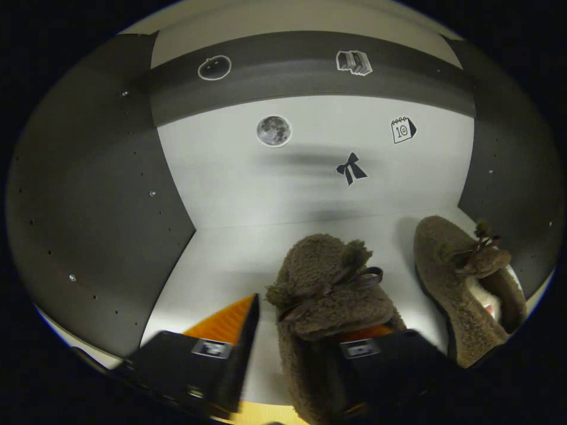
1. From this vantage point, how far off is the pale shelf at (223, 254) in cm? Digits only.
25.2
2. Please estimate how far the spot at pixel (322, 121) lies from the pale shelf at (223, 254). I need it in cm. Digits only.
23.8
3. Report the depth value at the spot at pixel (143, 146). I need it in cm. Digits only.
17.2
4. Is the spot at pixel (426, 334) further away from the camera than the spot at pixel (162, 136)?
nope
